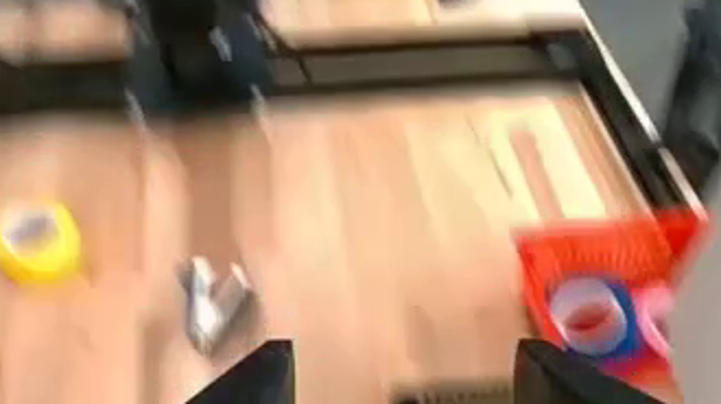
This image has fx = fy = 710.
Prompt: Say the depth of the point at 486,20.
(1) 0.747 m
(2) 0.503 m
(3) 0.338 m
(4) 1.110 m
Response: (1)

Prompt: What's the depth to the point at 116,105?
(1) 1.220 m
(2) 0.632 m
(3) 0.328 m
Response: (2)

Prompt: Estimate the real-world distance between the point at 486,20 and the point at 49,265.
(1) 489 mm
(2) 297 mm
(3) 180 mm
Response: (1)

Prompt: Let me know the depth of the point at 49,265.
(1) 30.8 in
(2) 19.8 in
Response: (2)

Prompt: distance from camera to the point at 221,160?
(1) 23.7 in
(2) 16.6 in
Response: (1)

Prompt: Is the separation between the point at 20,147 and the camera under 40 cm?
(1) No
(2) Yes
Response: (1)

